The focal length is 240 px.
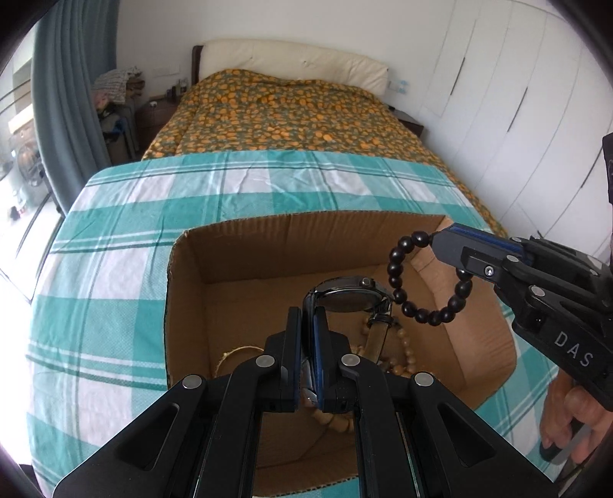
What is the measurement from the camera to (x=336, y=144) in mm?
1160

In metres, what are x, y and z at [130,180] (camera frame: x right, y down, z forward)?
(-0.326, -0.138, 0.340)

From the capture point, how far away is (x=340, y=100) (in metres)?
1.584

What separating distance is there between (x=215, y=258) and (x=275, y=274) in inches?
2.81

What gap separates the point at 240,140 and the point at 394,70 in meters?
1.901

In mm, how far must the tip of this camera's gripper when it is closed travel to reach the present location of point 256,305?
118

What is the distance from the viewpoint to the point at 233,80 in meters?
1.327

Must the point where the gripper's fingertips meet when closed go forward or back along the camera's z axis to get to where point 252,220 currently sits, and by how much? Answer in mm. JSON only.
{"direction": "forward", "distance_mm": 53}

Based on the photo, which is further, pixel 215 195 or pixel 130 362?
pixel 215 195

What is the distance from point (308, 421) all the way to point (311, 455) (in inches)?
1.37

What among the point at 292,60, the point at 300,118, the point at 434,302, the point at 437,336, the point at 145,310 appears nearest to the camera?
the point at 145,310

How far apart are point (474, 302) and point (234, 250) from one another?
0.263 meters

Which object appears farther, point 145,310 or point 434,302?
point 434,302

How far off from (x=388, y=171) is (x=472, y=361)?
41.4cm

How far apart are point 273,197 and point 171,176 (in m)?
0.199

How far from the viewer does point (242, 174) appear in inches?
15.09

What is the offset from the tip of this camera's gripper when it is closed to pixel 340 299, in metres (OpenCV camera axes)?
(0.019, -0.010, -0.006)

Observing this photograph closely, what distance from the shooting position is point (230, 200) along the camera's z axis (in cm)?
33.4

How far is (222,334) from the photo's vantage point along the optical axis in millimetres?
211

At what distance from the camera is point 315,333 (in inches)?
3.76

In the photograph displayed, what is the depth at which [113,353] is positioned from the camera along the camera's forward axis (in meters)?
0.171

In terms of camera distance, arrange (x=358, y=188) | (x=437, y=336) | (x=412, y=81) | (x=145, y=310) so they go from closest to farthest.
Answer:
(x=145, y=310) → (x=437, y=336) → (x=358, y=188) → (x=412, y=81)

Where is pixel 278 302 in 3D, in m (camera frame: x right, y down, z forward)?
(-0.027, 0.051, 0.243)

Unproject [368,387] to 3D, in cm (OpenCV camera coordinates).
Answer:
(2.0, 4.2, 6.5)

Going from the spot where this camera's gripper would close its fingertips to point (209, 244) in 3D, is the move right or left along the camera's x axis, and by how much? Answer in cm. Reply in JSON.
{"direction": "left", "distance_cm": 7.9}

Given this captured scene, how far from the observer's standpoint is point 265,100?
55.09 inches

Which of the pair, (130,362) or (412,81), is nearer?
(130,362)
